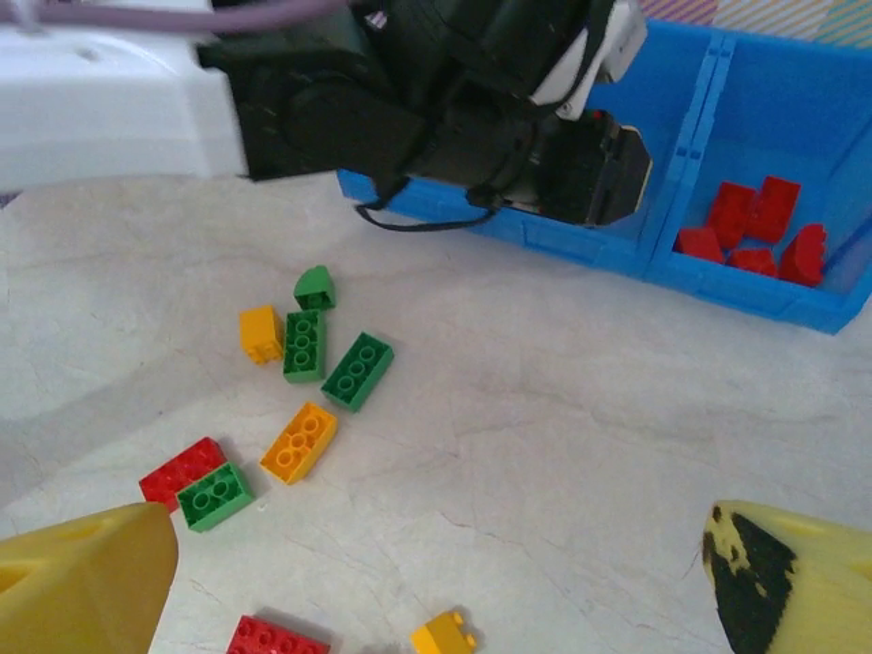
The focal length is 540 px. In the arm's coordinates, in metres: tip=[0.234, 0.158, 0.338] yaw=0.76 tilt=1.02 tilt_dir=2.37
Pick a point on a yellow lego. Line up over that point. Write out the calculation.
Yellow lego: at (309, 432)
Spot straight below the gripper: (468, 629)
Error right in the image ≈ -0.122 m
Error up in the image ≈ 0.139 m
Image right, in the arm's axes = (cos(yaw), sin(yaw)) = (cos(0.76), sin(0.76)) = (0.725, 0.689)
Image up, in the arm's axes = (-sin(yaw), cos(yaw)) = (-0.689, 0.725)
Move = error right · image right + error up · image up = -0.122 · (0.725, 0.689) + 0.139 · (-0.689, 0.725) = (-0.184, 0.017) m
Target = tip + move = (0.234, 0.158) + (-0.184, 0.017) = (0.050, 0.175) m
Length of the move = √((-0.184)² + 0.017²) = 0.185 m
Lined up before the move (within 0.02 m)? 0.185 ≥ 0.02, so no
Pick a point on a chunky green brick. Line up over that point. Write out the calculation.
Chunky green brick: at (307, 326)
Spot straight below the gripper: (468, 629)
Error right in the image ≈ -0.136 m
Error up in the image ≈ 0.243 m
Image right, in the arm's axes = (cos(yaw), sin(yaw)) = (cos(0.76), sin(0.76)) = (0.725, 0.689)
Image up, in the arm's axes = (-sin(yaw), cos(yaw)) = (-0.689, 0.725)
Move = error right · image right + error up · image up = -0.136 · (0.725, 0.689) + 0.243 · (-0.689, 0.725) = (-0.266, 0.082) m
Target = tip + move = (0.234, 0.158) + (-0.266, 0.082) = (-0.032, 0.240) m
Length of the move = √((-0.266)² + 0.082²) = 0.278 m
Lined up before the move (within 0.02 m)? 0.278 ≥ 0.02, so no
